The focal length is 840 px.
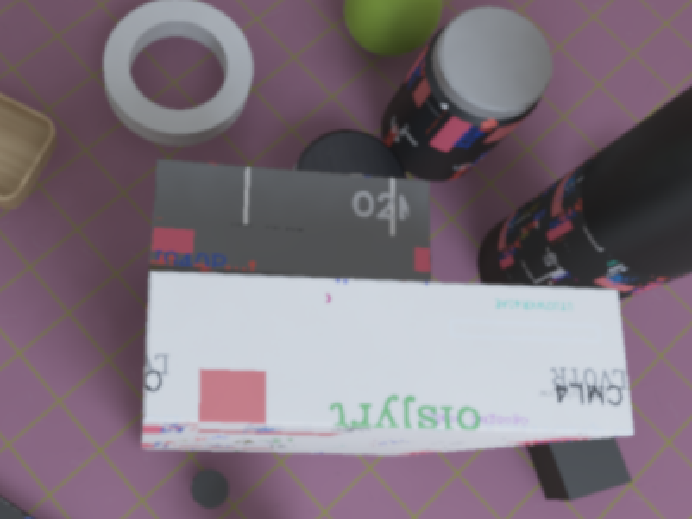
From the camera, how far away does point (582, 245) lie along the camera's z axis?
52.8 centimetres

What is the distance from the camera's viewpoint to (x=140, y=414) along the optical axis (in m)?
0.575

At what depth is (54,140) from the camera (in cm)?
59.5

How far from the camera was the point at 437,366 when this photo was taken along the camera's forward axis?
0.328 metres

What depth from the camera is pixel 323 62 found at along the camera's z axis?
0.679 m

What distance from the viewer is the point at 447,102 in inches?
22.25

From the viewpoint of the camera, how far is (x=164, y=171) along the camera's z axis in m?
0.415

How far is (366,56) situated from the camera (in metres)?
0.689

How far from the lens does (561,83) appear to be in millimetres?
724
